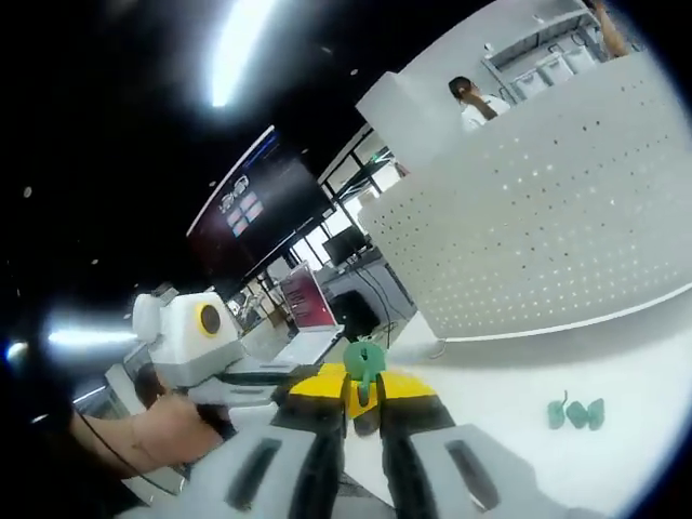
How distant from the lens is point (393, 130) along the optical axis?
251.9 centimetres

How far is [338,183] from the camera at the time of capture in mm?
4666

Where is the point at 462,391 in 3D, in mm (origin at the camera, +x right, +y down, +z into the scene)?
(188, 233, 343)

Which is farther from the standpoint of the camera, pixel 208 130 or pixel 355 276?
pixel 355 276

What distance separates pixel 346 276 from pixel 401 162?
63.62 inches

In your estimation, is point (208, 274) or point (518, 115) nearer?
point (518, 115)

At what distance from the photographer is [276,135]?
22.77 inches

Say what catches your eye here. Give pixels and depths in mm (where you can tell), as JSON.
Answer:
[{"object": "small green plastic hook assembly", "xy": [363, 366], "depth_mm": 128}, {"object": "white tabletop", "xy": [637, 368]}, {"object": "white perforated mounting plate", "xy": [540, 216], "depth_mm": 242}]

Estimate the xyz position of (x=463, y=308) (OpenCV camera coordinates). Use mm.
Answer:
(209, 88, 425)

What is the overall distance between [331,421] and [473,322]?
0.444 meters

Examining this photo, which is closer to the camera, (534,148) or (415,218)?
(534,148)

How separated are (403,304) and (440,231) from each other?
2272mm

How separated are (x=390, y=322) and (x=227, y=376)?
2.652 meters

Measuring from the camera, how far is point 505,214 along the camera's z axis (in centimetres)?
27.9

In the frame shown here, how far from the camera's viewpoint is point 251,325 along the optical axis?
4.260 meters

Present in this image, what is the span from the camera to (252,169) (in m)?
0.623

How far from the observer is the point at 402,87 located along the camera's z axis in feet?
7.044

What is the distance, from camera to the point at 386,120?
2.497m
